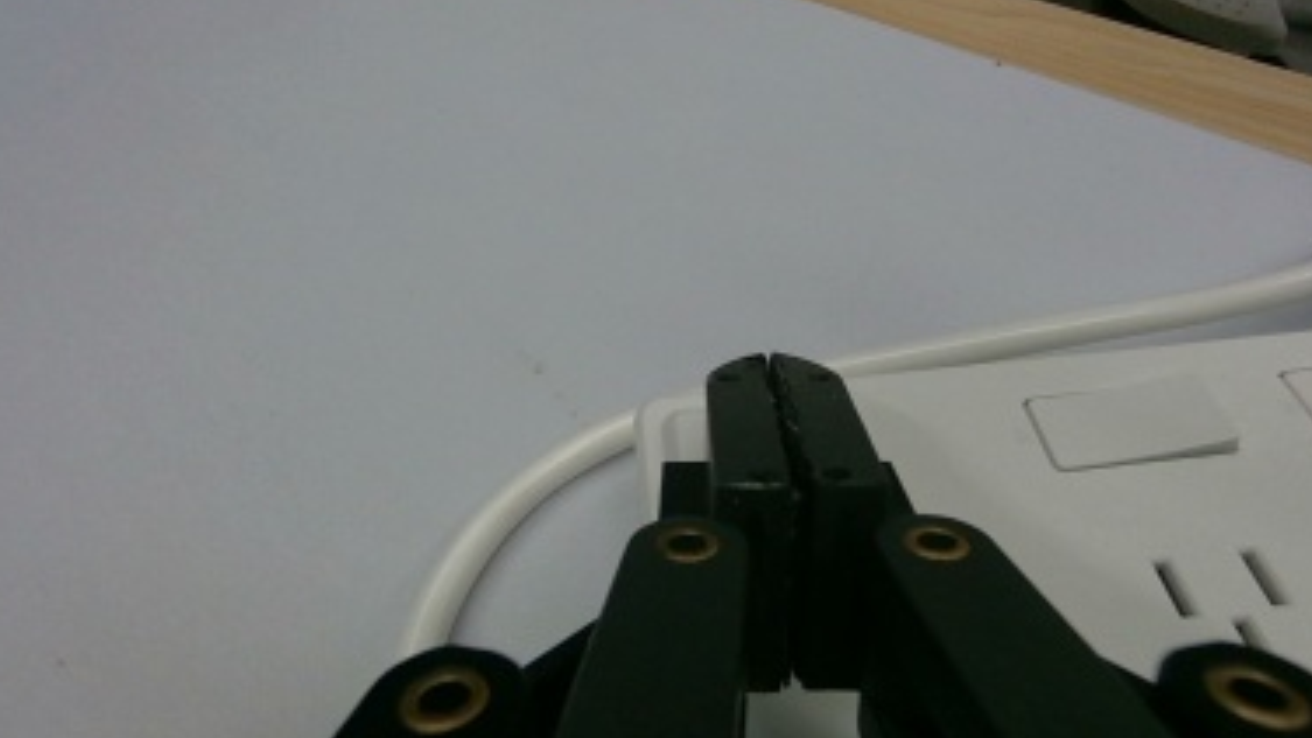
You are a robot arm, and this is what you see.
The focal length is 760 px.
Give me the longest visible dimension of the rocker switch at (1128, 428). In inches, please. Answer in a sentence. The true length of the rocker switch at (1128, 428), not its pixel size, is 1.2 in.
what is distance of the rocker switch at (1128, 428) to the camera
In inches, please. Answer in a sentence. Seen from the camera, the rocker switch at (1128, 428) lies at a depth of 4.6 in.
